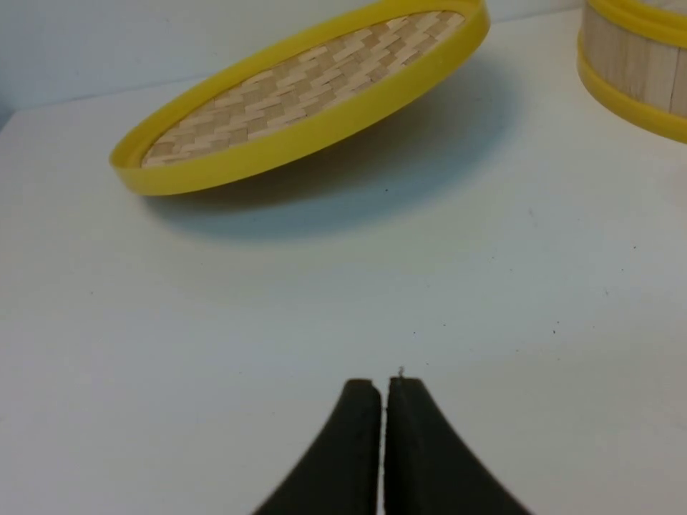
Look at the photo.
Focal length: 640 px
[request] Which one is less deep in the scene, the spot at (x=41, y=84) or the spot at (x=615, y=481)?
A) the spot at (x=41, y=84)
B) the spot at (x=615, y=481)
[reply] B
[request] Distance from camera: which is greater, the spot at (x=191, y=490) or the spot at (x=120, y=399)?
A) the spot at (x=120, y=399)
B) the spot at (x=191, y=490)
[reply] A
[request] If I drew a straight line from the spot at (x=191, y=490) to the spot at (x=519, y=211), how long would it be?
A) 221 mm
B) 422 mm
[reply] A
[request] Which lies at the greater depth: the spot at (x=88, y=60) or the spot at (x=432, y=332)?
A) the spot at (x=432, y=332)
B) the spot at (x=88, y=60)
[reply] B
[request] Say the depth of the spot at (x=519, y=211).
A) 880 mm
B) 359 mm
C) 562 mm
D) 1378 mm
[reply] B
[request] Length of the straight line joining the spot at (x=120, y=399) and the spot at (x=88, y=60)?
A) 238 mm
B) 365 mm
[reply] B
